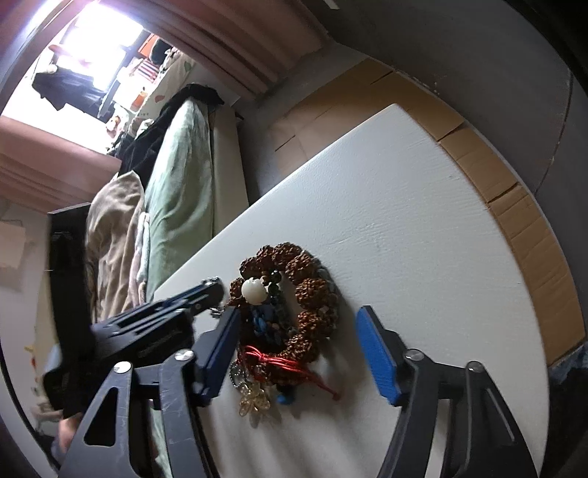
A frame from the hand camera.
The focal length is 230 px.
The pale flower-shaped charm at (254,401) lies at roughly 0.156 m from the camera.
Measured in 3D, the distance from the pale flower-shaped charm at (254,401) to the white carved bead at (254,291) is 0.097 m.
The distance from the camera to the white carved bead at (254,291) comes out to 0.151 m.
The z-distance from the camera to point (358,176) is 0.154 m.
The photo places point (114,227) at a depth of 0.488 m.
The camera sees point (416,172) at a depth of 0.126 m.
Of the two, point (329,184) and point (229,146), the farther is point (229,146).
In the depth comparison of point (264,138) and point (394,350), the closer one is point (394,350).
